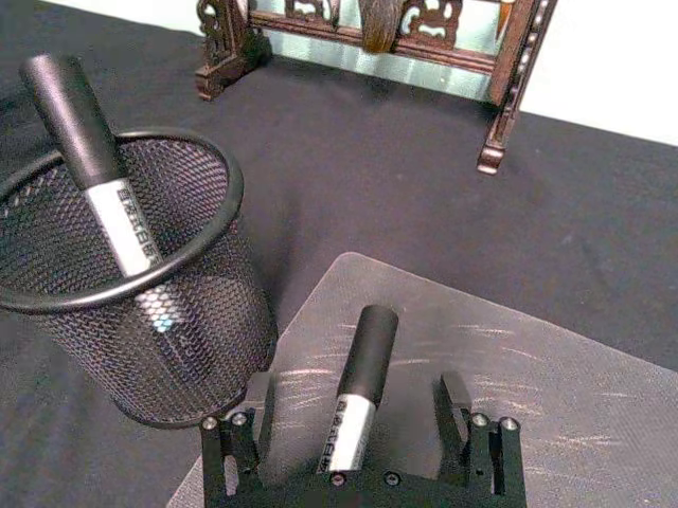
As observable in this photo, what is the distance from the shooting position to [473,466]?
0.12m

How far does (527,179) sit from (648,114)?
0.387 ft

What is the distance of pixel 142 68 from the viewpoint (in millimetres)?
416

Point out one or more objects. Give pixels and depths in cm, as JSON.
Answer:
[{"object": "black-capped grey marker", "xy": [368, 343], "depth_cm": 18.8}]

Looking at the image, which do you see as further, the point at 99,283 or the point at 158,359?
the point at 99,283

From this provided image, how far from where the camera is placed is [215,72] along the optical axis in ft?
1.20

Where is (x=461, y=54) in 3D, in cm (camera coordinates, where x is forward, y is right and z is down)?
(29.8, 9.0, -14.4)

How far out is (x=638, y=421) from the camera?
0.18 metres

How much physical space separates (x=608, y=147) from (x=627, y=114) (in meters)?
0.03

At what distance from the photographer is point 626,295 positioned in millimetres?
226

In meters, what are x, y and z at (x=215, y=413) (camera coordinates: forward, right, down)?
(0.181, -0.053, 0.070)

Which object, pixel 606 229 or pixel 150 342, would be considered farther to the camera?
pixel 606 229

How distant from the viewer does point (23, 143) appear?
32.8cm

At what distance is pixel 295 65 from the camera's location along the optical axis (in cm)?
41.7

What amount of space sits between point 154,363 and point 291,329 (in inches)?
3.21

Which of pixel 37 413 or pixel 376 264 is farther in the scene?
pixel 376 264

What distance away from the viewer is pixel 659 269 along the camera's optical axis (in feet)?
0.78

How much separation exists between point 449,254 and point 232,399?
5.68 inches
